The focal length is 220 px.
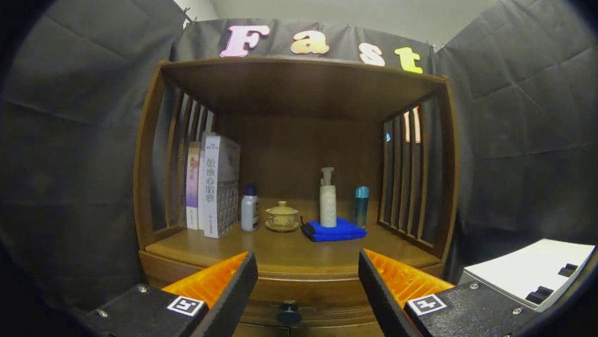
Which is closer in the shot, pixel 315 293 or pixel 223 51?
pixel 315 293

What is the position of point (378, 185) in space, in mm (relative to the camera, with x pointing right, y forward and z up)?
(249, 657, -63)

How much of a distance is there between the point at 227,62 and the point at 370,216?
61.3 cm

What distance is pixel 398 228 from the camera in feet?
1.619

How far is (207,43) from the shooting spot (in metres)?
1.093

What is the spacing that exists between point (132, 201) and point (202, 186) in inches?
22.55

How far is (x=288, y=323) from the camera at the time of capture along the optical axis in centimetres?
27.0

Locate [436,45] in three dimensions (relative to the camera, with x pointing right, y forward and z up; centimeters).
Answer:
(121.3, 135.1, 124.1)

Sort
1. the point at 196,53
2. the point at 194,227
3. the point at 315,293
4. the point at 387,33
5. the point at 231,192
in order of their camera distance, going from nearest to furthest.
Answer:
the point at 315,293, the point at 194,227, the point at 231,192, the point at 196,53, the point at 387,33

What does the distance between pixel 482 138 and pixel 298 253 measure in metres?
1.083

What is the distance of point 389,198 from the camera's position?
1.976 feet

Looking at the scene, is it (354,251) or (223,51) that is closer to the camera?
(354,251)

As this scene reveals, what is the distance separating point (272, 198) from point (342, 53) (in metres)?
1.129

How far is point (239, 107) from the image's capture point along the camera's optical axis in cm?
57.9

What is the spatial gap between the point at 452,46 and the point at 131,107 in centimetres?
202.7

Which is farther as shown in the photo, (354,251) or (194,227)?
(194,227)

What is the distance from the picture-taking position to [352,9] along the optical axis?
5.222ft

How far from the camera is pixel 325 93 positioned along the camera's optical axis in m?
0.452

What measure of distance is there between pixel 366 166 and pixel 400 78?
14.56 inches

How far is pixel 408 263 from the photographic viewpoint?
313 millimetres

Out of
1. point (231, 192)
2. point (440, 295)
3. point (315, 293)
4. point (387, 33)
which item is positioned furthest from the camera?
point (387, 33)

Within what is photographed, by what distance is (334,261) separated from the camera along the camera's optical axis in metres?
0.353

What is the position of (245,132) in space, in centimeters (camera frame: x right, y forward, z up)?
(-16.4, 65.2, 12.7)
